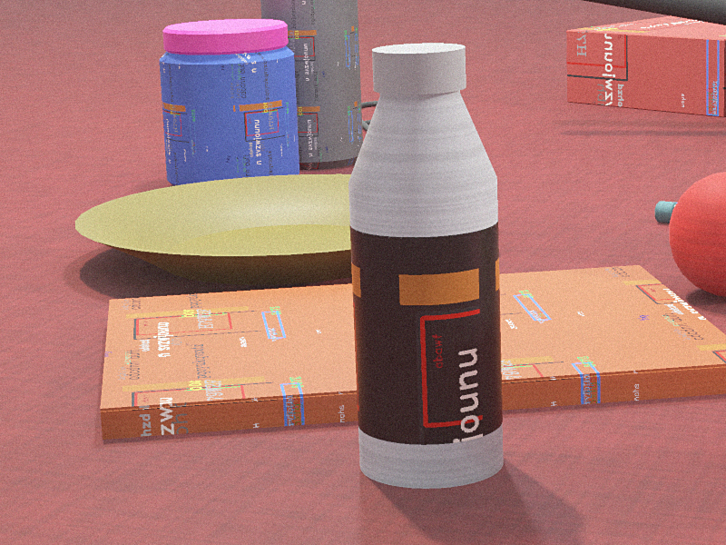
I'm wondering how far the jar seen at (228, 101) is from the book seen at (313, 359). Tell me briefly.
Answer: 0.422 meters or so.
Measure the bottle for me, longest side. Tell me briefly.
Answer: Roughly 0.144 meters.
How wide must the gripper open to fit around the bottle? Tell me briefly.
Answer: Looks like 0.048 meters.
